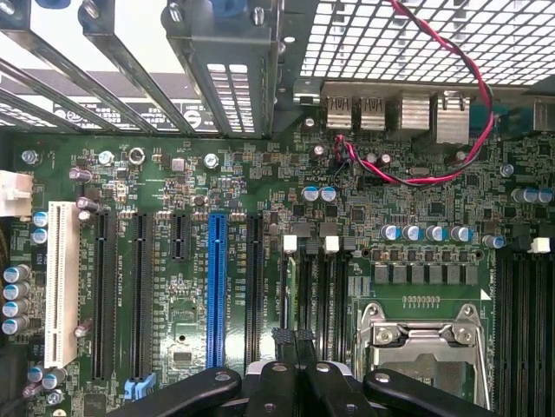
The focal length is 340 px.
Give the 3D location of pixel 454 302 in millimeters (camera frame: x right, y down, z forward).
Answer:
(103, 52, 195)

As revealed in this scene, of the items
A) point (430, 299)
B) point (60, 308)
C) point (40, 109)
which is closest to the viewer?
point (40, 109)

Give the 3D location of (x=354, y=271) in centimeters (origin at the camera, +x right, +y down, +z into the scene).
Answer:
(4.4, 3.3, 19.3)

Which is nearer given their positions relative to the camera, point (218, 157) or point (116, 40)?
point (116, 40)

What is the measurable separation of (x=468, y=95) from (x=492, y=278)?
10.4 centimetres

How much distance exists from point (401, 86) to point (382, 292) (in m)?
0.110

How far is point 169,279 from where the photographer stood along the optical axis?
0.190 meters

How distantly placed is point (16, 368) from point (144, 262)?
85 mm

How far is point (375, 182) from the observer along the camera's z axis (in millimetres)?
183

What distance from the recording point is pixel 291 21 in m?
0.110

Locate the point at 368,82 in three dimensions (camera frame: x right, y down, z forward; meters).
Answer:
(0.043, -0.061, 0.160)

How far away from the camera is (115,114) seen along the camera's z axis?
15.5cm

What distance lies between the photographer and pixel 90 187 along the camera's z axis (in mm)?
188

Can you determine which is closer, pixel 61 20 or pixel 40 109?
pixel 61 20

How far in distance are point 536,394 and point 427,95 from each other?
0.593 ft

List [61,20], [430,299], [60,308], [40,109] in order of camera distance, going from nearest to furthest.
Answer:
[61,20] < [40,109] < [60,308] < [430,299]

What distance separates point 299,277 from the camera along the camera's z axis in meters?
0.191

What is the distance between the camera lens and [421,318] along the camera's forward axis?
195mm

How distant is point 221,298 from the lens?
0.604 ft

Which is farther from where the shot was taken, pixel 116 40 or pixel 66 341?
pixel 66 341

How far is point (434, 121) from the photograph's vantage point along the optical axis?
169 millimetres

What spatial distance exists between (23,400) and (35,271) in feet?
0.222

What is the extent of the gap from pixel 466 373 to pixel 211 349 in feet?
0.478
